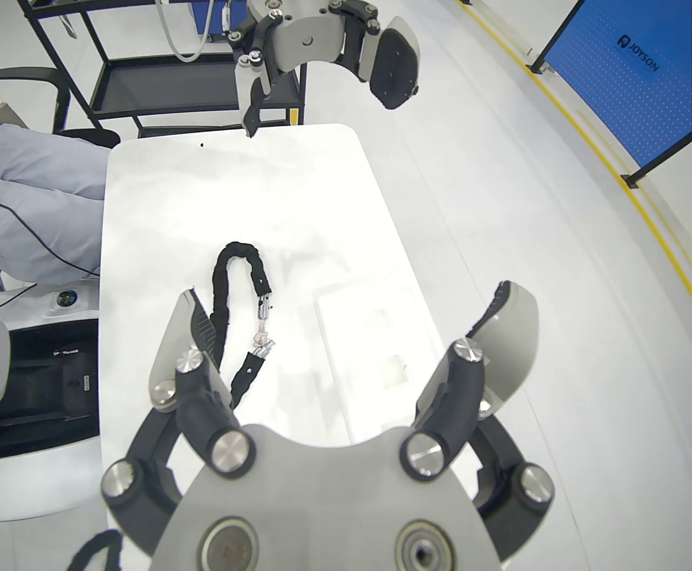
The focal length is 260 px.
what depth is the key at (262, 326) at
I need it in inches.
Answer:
About 18.3in.
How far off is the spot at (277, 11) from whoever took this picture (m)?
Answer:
Looks like 0.174m.
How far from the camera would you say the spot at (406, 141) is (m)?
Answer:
About 1.549m.
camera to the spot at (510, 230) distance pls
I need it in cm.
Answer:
Roughly 141.2cm from the viewpoint.
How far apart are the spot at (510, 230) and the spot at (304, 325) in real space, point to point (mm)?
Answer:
Around 1440mm, point to point.
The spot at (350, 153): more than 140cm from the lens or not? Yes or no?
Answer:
no
